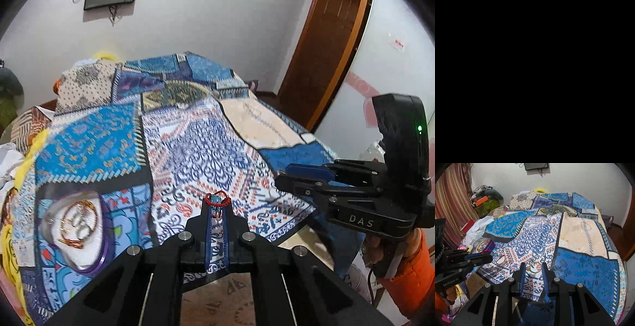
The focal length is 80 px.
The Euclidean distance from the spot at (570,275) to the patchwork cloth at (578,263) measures 3.7 cm.
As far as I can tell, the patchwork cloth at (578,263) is 14.5 cm from the camera.
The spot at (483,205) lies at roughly 120.0 cm from the camera.
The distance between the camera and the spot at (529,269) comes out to 15.5 cm.
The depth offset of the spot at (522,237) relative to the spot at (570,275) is 8.3 cm.
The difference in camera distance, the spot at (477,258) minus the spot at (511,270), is -4.6 cm.
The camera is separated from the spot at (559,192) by 110.2 cm.
